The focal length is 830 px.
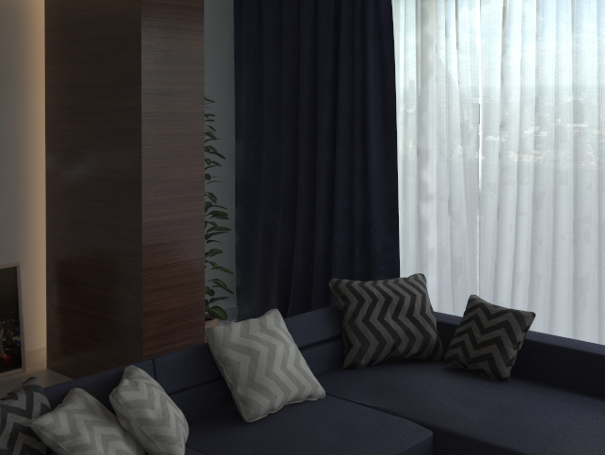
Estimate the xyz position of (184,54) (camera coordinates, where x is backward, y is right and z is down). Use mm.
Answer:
(-4868, -697, -1021)

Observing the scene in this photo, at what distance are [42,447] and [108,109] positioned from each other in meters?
2.30

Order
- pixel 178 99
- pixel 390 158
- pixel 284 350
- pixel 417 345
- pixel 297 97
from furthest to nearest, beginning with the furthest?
pixel 297 97
pixel 390 158
pixel 178 99
pixel 417 345
pixel 284 350

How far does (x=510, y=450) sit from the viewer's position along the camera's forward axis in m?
3.53

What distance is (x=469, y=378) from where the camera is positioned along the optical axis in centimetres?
431

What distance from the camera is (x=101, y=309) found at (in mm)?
5157

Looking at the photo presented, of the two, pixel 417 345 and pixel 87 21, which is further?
pixel 87 21

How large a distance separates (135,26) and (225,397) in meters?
2.10

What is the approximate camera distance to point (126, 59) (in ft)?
15.6

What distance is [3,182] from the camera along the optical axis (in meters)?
5.40

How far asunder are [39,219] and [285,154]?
1.78m

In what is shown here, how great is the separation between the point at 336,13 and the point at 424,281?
211cm

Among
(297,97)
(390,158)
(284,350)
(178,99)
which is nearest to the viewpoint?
(284,350)

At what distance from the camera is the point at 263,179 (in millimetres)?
6389

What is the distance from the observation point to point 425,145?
5426 millimetres

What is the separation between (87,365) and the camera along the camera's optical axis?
209 inches

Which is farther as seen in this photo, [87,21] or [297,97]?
[297,97]

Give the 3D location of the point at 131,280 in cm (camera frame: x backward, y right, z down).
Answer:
(-491, -98, 29)

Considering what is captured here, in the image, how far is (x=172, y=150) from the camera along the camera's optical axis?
4.89m

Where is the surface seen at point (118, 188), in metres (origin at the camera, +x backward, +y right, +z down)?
(-4.92, -1.07, -0.23)

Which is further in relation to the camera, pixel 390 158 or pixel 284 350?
pixel 390 158

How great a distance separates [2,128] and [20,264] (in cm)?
88

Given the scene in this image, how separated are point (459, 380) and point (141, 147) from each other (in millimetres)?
2135
